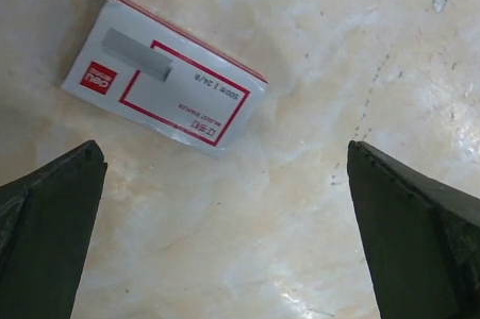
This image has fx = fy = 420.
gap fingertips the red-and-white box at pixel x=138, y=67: 2 inches
